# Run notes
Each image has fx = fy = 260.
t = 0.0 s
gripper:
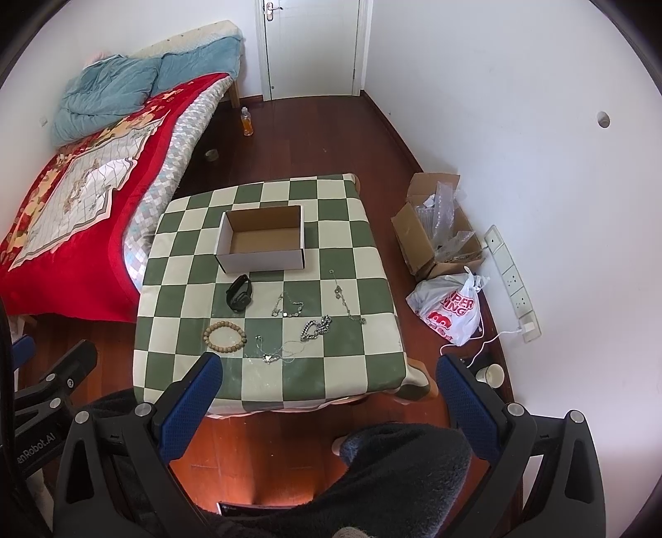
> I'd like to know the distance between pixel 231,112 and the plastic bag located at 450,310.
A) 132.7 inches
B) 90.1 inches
B) 90.1 inches
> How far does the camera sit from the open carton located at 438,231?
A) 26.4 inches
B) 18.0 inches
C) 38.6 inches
C) 38.6 inches
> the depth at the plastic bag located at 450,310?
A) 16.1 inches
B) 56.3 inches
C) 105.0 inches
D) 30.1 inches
D) 30.1 inches
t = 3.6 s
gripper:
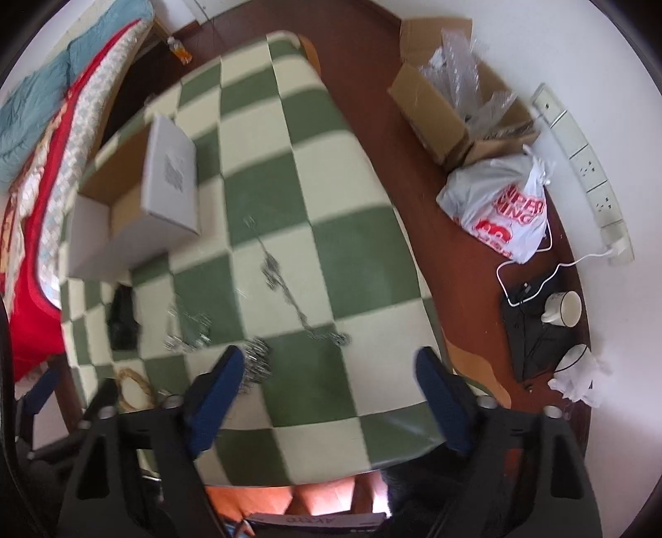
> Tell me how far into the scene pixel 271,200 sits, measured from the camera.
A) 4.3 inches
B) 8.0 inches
B) 8.0 inches
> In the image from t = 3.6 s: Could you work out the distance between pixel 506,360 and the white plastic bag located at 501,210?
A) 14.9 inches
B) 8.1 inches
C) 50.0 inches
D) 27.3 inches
A) 14.9 inches
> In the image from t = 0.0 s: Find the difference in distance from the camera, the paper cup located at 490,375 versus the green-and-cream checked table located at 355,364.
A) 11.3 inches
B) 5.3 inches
A) 11.3 inches
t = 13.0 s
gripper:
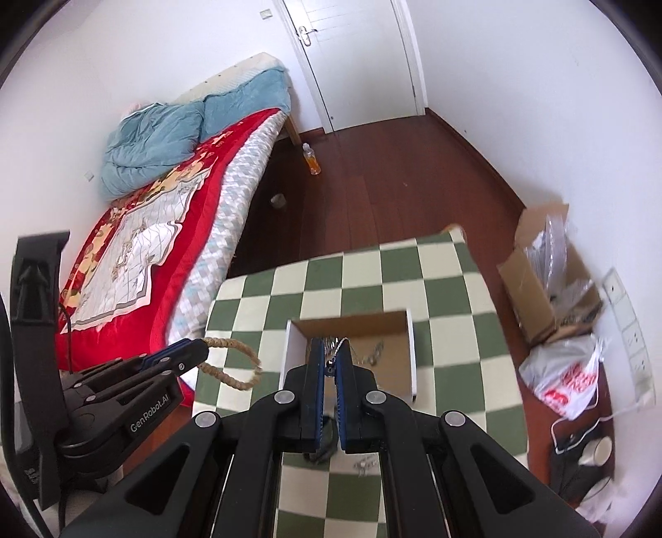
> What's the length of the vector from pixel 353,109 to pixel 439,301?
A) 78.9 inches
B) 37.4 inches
A) 78.9 inches
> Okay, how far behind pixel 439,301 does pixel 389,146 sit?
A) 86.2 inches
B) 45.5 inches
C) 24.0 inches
B) 45.5 inches
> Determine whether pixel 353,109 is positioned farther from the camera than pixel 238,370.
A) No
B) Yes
B) Yes
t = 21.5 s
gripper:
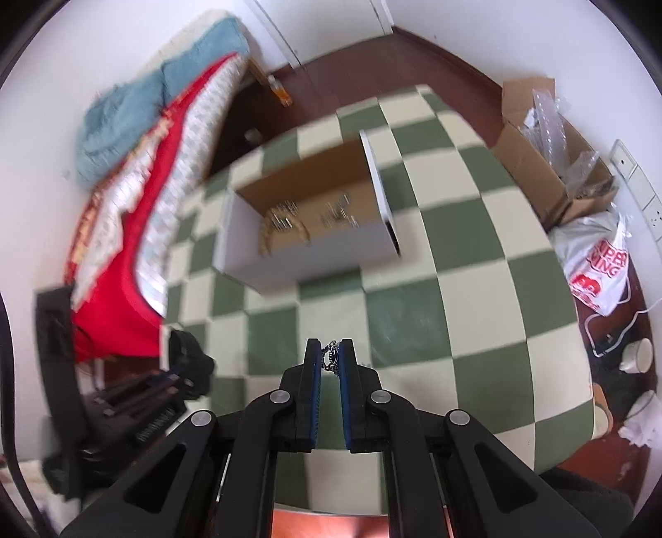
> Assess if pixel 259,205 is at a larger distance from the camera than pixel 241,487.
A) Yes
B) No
A) Yes
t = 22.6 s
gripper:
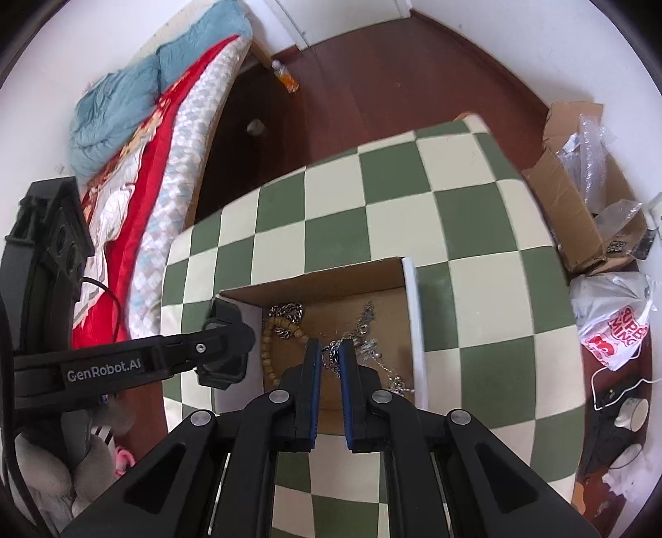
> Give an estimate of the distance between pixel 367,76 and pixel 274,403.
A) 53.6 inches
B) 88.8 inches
A) 53.6 inches
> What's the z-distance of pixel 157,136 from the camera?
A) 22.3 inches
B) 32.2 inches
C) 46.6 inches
A) 22.3 inches
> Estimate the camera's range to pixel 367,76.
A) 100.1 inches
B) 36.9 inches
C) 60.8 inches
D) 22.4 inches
B) 36.9 inches
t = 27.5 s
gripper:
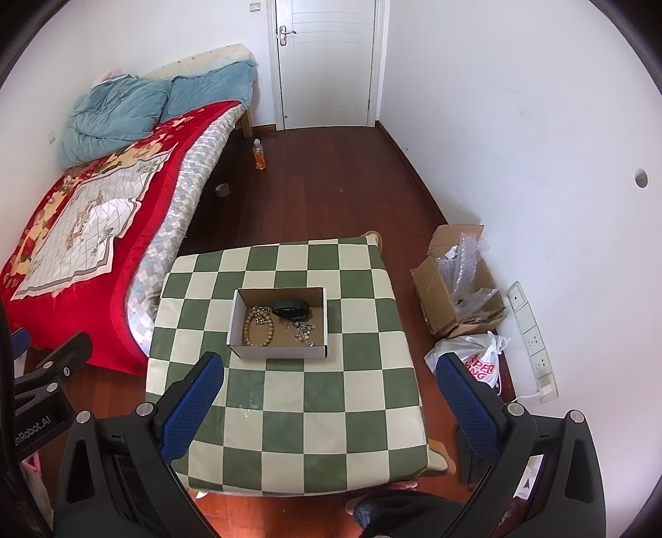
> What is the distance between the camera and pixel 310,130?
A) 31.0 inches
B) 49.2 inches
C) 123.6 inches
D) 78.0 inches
D) 78.0 inches
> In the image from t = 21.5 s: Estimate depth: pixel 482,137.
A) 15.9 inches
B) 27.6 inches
B) 27.6 inches
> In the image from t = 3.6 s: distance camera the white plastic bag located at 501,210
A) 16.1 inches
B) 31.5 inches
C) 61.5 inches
A) 16.1 inches
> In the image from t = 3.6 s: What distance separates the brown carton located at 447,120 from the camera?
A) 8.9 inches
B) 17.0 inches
B) 17.0 inches
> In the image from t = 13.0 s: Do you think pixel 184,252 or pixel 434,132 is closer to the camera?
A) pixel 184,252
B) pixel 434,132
A) pixel 184,252
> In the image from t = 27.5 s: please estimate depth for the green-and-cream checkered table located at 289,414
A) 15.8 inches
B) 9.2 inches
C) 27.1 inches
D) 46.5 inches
A) 15.8 inches
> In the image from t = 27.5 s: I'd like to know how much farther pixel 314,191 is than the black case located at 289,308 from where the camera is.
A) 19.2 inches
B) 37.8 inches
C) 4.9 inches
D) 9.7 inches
B) 37.8 inches
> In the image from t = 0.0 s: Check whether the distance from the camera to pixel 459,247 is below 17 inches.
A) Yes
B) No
B) No
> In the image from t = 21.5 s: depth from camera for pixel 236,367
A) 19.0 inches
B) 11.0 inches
B) 11.0 inches
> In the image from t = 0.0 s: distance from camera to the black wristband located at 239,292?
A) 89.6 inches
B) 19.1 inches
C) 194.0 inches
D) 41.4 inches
B) 19.1 inches
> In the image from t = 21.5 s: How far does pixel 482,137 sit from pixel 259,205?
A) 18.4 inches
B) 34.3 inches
B) 34.3 inches
